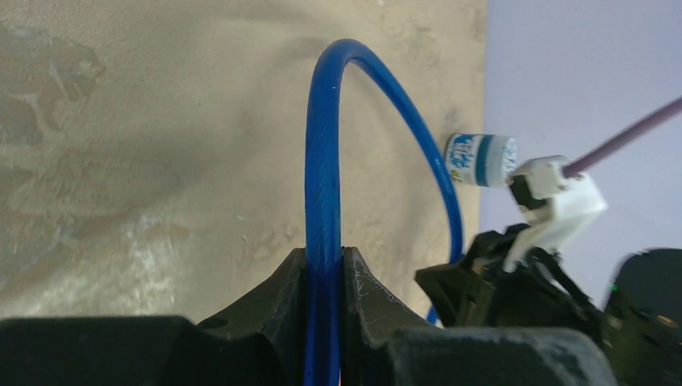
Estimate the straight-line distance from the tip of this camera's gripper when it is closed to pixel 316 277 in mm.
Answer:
35

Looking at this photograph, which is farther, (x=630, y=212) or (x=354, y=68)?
(x=630, y=212)

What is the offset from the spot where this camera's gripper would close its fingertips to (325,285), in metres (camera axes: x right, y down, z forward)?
(0.001, 0.004, -0.035)

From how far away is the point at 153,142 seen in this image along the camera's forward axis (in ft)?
0.51

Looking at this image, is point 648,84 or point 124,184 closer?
point 124,184

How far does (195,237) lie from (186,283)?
24 millimetres

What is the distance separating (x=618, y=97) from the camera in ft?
1.50

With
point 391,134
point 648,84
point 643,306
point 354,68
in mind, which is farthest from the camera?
point 648,84

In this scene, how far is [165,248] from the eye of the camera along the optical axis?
165 millimetres

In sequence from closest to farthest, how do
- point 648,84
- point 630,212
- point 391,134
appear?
point 391,134 < point 648,84 < point 630,212

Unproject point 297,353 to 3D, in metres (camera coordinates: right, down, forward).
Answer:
(-0.013, 0.041, 0.090)

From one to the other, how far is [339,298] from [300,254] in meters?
0.03

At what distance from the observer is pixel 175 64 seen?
0.518 ft

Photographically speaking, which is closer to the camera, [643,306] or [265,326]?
[265,326]

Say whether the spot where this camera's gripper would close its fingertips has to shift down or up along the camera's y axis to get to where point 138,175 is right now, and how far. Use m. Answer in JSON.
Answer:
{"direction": "up", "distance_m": 0.034}

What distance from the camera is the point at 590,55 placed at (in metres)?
0.46

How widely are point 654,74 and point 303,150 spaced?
0.48 m

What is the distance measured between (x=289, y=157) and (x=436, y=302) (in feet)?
0.63

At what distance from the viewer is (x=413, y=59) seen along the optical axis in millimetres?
337

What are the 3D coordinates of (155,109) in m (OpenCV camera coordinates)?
(-0.085, -0.039, 0.153)

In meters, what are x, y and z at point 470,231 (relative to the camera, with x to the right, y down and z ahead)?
(0.201, 0.057, 0.560)

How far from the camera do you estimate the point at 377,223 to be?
324 millimetres

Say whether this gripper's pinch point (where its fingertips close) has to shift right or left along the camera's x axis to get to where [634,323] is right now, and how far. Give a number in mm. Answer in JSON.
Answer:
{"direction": "right", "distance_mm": 132}

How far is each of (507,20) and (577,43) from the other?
0.10m

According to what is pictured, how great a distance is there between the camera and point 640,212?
48.1 cm

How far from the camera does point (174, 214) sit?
0.547 feet

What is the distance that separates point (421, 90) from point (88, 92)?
0.969 feet
